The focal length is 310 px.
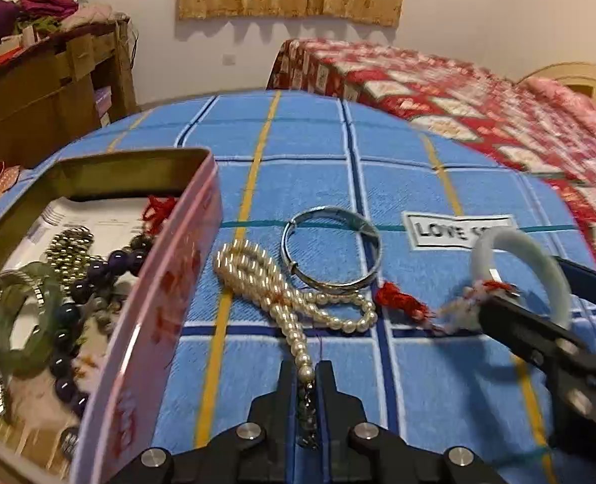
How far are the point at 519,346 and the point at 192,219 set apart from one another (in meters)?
0.15

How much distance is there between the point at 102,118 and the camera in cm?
129.1

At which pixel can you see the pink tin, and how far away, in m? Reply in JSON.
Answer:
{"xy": [159, 307], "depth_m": 0.114}

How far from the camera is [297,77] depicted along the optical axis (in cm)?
99.5

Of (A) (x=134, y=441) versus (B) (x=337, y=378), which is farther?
(B) (x=337, y=378)

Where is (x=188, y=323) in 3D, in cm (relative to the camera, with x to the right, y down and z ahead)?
(-5.5, 3.9, 14.2)

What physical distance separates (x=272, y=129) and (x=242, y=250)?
0.16 meters

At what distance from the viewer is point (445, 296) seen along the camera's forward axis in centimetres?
15.9

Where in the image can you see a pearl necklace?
(295, 297)

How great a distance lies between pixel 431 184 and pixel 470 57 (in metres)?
2.70

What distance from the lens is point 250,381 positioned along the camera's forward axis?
121 millimetres

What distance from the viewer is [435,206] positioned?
21.4 cm

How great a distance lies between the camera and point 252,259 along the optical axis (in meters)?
0.17

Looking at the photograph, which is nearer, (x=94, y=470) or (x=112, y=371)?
(x=94, y=470)

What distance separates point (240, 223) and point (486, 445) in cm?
18.6

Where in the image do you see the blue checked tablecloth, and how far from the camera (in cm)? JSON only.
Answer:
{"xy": [400, 186], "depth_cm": 22.8}

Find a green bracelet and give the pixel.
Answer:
(26, 317)

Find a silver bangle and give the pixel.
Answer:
[331, 255]

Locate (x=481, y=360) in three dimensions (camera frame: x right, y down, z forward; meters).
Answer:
(0.094, 0.057, 0.128)

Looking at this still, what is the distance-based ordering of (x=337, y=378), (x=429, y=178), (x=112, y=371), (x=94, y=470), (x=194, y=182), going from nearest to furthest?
1. (x=94, y=470)
2. (x=112, y=371)
3. (x=337, y=378)
4. (x=194, y=182)
5. (x=429, y=178)

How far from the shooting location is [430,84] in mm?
580

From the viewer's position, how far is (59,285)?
135 millimetres
